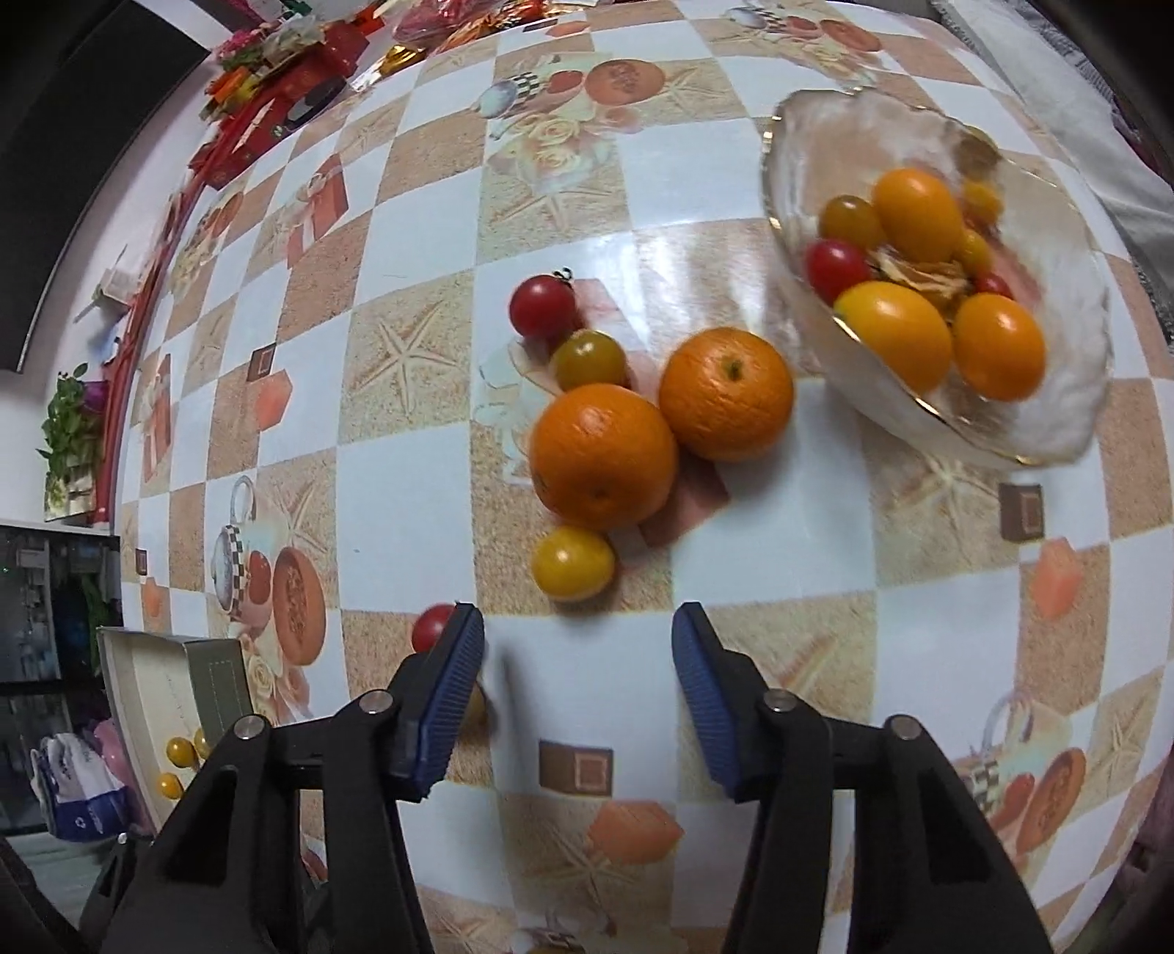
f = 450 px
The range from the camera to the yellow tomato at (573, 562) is 12 cm.
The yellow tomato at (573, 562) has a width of 2 cm.
